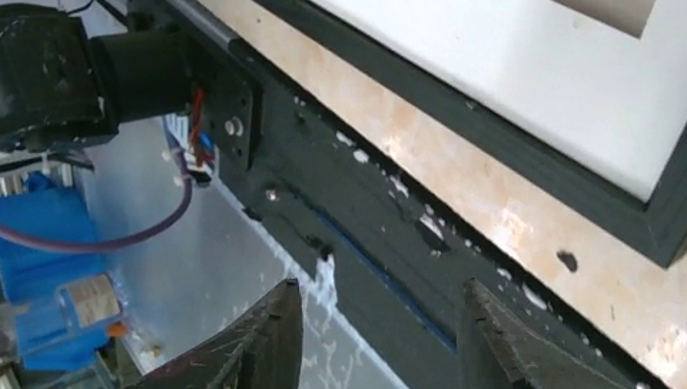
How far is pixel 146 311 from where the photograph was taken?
77.0cm

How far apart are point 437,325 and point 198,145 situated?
253 millimetres

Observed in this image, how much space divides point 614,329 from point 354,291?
6.74 inches

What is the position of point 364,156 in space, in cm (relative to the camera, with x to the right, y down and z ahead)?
(1.2, -2.1, 34.4)

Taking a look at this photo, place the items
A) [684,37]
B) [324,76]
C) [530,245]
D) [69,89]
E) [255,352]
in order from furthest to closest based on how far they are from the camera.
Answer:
1. [69,89]
2. [324,76]
3. [530,245]
4. [684,37]
5. [255,352]

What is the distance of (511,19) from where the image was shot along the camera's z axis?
0.235 metres

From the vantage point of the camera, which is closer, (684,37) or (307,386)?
(684,37)

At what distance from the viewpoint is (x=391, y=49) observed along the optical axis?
291 millimetres

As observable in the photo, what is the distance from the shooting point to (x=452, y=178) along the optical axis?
0.293 m

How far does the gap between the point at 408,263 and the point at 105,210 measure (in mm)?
559

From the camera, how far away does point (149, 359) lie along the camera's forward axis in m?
0.822

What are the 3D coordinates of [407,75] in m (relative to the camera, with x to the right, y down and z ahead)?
(0.030, -0.054, 0.282)

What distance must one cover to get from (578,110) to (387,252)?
0.157 meters

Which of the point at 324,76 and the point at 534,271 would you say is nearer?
the point at 534,271

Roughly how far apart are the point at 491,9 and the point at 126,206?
56.4 centimetres

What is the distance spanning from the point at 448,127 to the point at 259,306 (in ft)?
0.550

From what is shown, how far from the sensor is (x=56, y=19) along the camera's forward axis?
396mm

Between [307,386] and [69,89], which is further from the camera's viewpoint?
[307,386]

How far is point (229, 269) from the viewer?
53.0cm

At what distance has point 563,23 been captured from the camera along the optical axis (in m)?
0.218

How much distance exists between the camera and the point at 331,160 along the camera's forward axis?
0.370 metres

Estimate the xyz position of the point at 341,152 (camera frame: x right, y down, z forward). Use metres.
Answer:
(0.000, -0.024, 0.359)

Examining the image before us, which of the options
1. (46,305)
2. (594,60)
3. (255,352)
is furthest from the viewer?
(46,305)
